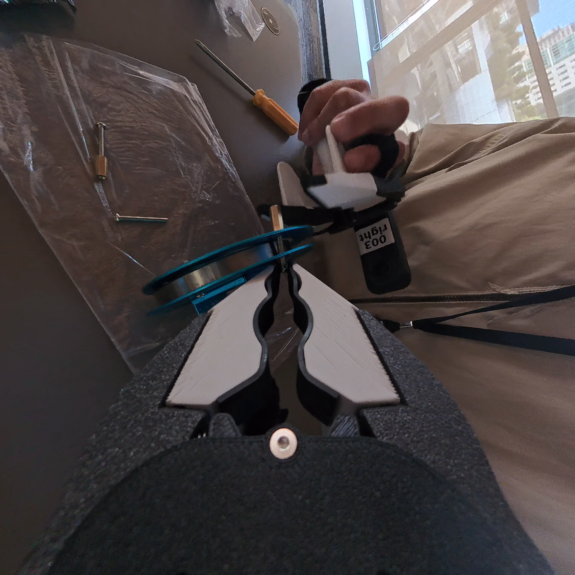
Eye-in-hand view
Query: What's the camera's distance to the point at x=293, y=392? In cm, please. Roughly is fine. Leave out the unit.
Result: 27
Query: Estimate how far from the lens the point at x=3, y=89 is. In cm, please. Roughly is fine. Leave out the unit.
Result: 15
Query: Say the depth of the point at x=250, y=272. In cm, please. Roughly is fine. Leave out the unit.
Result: 13
